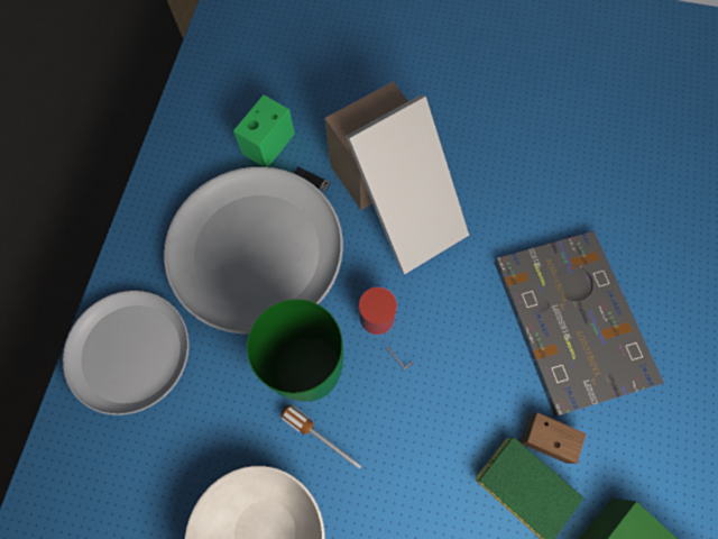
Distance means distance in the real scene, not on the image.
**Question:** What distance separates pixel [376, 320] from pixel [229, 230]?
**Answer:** 25.6 centimeters

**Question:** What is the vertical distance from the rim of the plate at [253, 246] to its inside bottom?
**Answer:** 2.2 centimeters

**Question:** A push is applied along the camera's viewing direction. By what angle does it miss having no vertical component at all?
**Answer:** 71 degrees

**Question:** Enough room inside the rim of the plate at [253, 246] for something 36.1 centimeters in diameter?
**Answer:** Nope

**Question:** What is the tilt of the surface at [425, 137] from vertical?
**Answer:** 41 degrees

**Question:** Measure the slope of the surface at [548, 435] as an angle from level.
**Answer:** 0 degrees

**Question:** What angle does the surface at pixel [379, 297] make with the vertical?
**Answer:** 90 degrees

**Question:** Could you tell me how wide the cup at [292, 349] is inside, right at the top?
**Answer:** 9.7 centimeters

